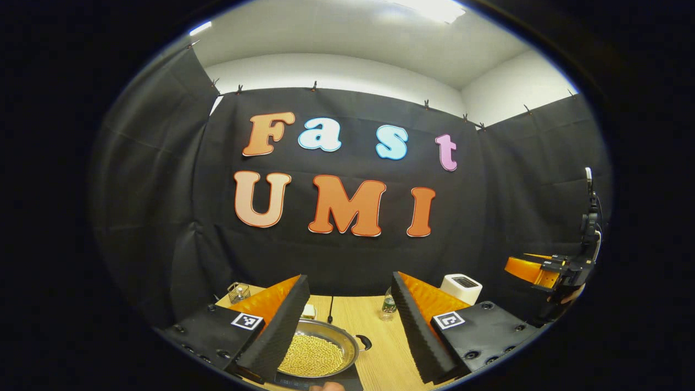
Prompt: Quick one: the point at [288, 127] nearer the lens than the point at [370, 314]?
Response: No

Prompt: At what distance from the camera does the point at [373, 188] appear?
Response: Approx. 87.0 centimetres

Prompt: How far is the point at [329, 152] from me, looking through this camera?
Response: Approx. 87.4 centimetres

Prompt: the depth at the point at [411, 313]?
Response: Approx. 7.4 centimetres

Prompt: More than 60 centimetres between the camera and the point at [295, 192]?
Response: Yes

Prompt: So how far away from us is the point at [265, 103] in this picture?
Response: Approx. 84.4 centimetres

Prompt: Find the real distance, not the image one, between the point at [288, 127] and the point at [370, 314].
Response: Approx. 112.1 centimetres

